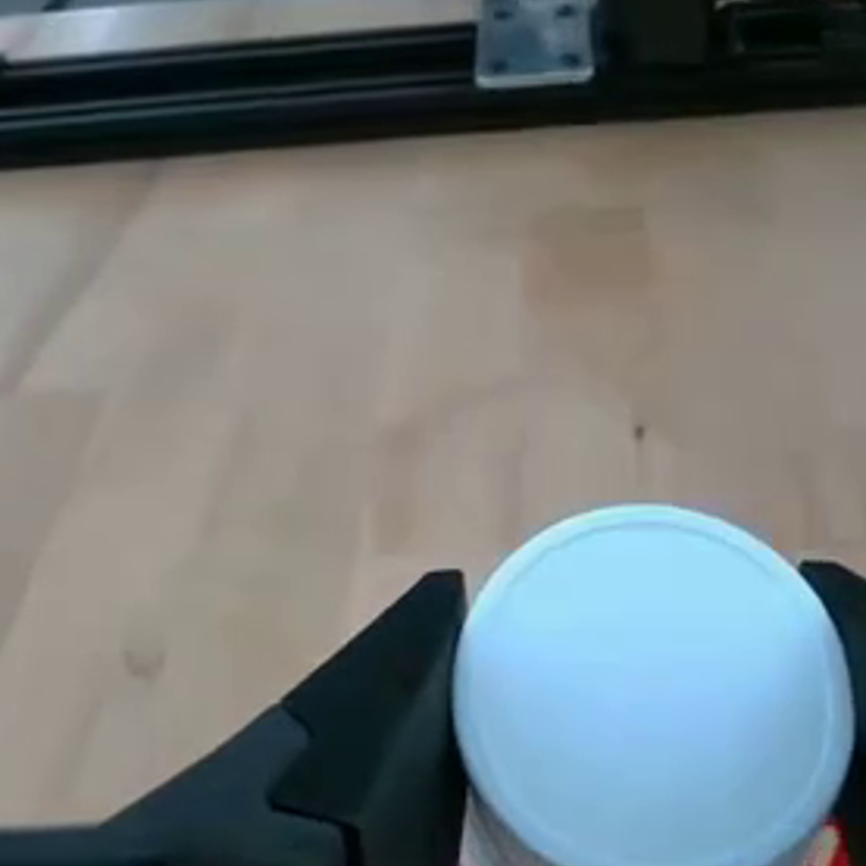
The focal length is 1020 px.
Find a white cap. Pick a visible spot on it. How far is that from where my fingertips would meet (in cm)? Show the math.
Where the fingertips would meet: pixel (624, 602), depth ≈ 11.0 cm
White cap: pixel (651, 673), depth ≈ 8.7 cm
Forward = object depth − fingertip depth = 8.7 − 11.0 = -2.3 cm
Right of the fingertips ≈ 0.0 cm
Down from the fingertips ≈ 0.2 cm
Straight-line distance = √(forward² + right² + down²) = √((-2.3)² + 0.0² + 0.2²) = 2.3 cm
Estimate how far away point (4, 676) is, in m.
0.261
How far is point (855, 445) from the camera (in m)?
0.292
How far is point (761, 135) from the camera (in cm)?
41.4
